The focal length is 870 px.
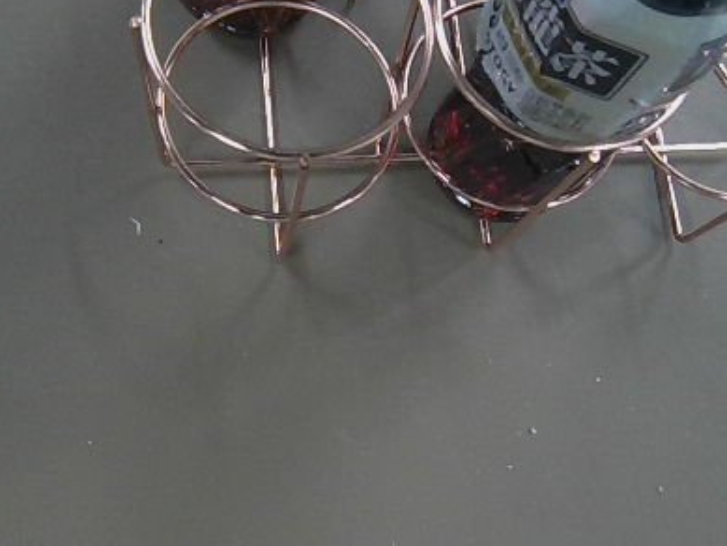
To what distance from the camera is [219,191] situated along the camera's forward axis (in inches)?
14.40

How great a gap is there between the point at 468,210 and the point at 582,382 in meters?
0.089

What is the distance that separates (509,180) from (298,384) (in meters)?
0.116

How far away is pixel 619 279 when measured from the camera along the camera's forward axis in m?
0.383

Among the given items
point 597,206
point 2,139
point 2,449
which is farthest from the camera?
point 597,206

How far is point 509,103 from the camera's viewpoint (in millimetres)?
272

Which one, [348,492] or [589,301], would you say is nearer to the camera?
[348,492]

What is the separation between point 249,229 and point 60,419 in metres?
0.105

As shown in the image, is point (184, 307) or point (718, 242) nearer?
point (184, 307)

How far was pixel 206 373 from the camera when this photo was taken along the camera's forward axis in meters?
0.346

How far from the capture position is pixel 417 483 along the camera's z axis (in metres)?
0.348

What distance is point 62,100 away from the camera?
1.197ft

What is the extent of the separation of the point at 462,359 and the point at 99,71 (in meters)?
0.195

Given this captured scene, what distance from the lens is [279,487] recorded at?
340 millimetres

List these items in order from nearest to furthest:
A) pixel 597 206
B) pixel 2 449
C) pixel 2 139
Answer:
pixel 2 449 → pixel 2 139 → pixel 597 206

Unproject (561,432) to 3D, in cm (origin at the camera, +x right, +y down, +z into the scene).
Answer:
(8.3, 6.7, 36.2)

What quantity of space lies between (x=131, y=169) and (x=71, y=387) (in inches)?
3.64

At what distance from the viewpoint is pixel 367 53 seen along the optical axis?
1.283 feet

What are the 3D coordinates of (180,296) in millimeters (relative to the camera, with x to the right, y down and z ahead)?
(-74, 9, 352)

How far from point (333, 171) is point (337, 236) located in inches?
1.16

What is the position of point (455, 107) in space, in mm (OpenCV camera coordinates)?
(35, -63, 330)

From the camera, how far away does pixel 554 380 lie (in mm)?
367

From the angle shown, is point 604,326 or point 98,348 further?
point 604,326
